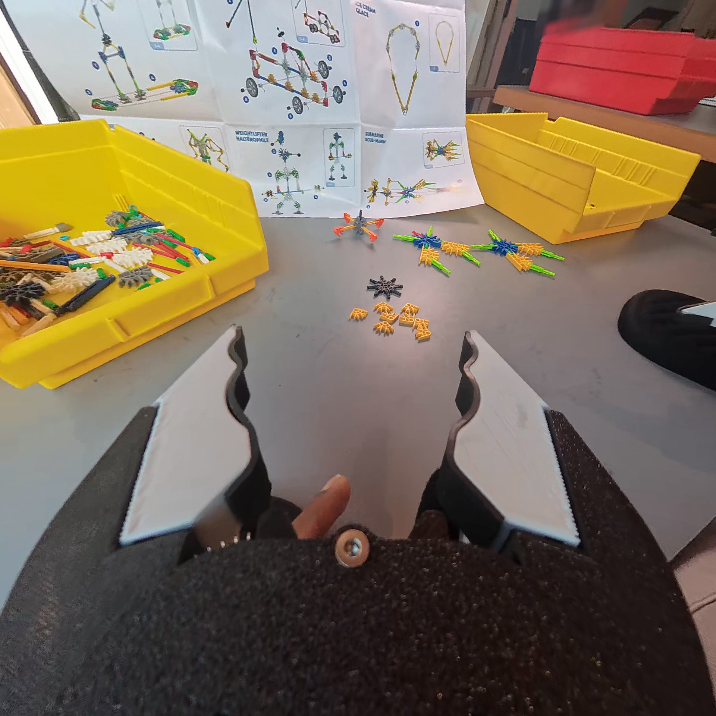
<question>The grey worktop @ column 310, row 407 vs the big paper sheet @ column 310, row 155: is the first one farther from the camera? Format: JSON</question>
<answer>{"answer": false}</answer>
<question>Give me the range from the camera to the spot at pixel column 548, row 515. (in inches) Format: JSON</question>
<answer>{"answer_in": 2.4}</answer>
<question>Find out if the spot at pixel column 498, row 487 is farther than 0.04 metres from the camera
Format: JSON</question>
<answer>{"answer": true}</answer>
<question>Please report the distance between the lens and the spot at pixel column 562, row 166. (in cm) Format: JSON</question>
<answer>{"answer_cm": 38.4}</answer>
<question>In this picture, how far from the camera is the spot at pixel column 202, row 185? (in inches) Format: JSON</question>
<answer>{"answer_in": 11.6}</answer>
